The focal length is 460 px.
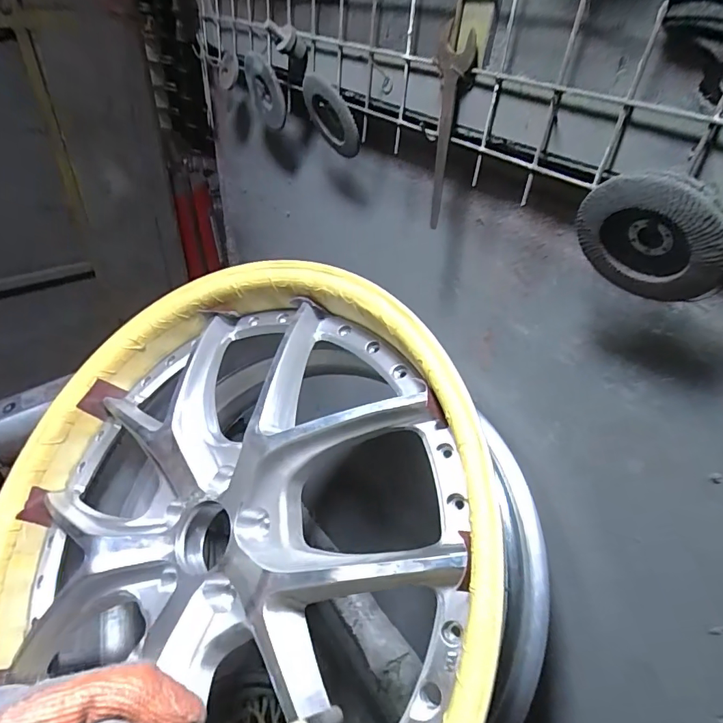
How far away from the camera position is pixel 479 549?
0.28 meters

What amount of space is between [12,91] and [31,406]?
34.04 inches

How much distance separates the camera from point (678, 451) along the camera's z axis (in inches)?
15.83

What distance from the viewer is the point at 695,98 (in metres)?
0.29

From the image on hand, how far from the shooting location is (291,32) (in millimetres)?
551

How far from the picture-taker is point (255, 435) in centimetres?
38.5

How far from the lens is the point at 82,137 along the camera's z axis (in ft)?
3.91

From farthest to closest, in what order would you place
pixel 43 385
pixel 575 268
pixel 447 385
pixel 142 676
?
pixel 43 385
pixel 575 268
pixel 447 385
pixel 142 676

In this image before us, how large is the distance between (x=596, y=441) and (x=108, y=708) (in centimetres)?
44.9

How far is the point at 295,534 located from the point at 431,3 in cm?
48.8

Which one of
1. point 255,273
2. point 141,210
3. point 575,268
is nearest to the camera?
point 575,268

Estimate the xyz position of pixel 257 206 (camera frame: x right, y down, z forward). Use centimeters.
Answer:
(-20.4, -30.3, 90.7)

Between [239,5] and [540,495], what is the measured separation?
85.1 cm

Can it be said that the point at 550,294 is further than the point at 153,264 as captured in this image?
No

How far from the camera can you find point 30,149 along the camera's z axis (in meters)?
1.12

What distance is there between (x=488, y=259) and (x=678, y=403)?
224 mm

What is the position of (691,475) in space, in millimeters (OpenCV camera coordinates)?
(282, 97, 397)

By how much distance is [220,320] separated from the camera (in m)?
0.51

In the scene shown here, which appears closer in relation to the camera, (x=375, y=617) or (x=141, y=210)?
(x=375, y=617)

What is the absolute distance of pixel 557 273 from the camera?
1.451ft

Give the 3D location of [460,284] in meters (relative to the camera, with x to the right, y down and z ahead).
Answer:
(0.118, -0.091, 0.552)

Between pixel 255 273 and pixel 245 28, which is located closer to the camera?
pixel 255 273

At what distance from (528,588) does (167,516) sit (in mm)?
345
